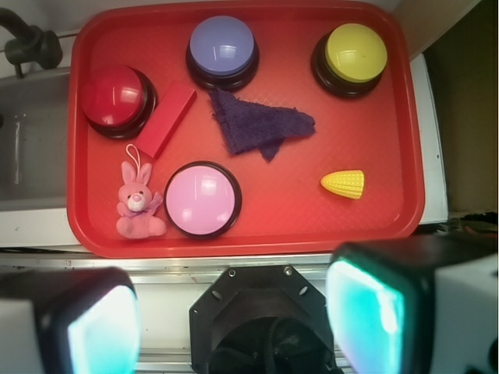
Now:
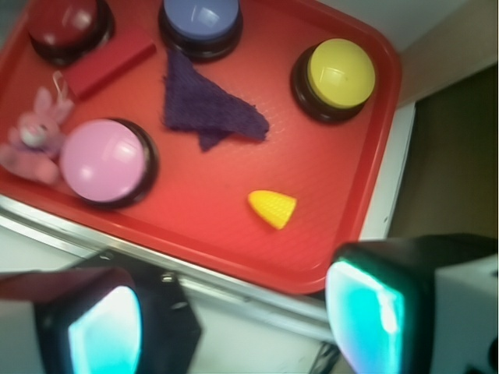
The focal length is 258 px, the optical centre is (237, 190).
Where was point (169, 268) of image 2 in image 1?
[284, 264]
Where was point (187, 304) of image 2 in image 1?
[308, 287]
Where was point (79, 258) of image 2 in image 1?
[209, 284]
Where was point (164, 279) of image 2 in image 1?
[286, 273]
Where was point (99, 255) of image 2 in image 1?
[224, 276]
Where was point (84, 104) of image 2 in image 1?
[158, 161]
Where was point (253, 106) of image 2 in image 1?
[294, 108]
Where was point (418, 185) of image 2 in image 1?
[453, 118]
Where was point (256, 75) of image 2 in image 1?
[284, 82]
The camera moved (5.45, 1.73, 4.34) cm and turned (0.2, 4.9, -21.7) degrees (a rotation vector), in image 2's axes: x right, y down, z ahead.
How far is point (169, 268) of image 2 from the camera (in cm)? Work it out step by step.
In image 1: (284, 264)
Lens distortion: small
Corrected for the turn = (284, 264) rotated by (-0.2, -4.9, 21.7) degrees = (232, 272)
Disparity in x = 232 - 169 = 63 px
Pixels from centre = 232 - 237 = -5 px
Depth = (focal length * move right - pixels from centre * move ahead) / disparity = (258 * 5.45 - (-5) * 4.34) / 63 = (1406.1 - (-21.7)) / 63 = 1427.8 / 63 = 22.7 cm
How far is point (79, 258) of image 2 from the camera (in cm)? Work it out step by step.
In image 1: (209, 284)
Lens distortion: too large to triangulate
Depth by eye ≈ 23.3 cm
